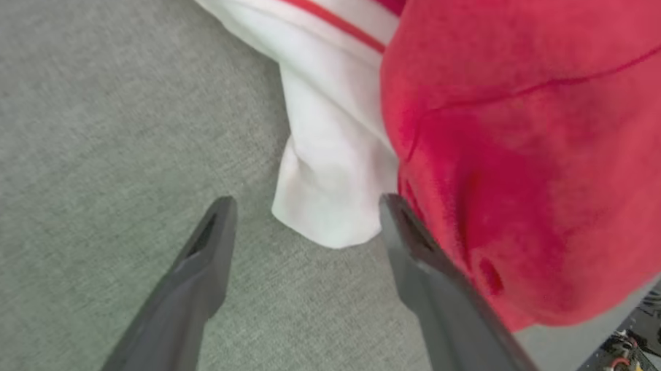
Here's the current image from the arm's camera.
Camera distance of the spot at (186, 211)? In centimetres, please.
About 13.9 cm.

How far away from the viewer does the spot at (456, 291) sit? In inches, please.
About 2.8 in.

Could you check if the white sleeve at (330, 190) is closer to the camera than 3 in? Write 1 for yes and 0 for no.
0

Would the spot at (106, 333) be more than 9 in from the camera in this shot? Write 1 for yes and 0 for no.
0

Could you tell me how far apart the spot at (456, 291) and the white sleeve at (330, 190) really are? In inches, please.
About 3.0 in.

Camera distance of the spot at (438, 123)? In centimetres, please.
About 11.2 cm.

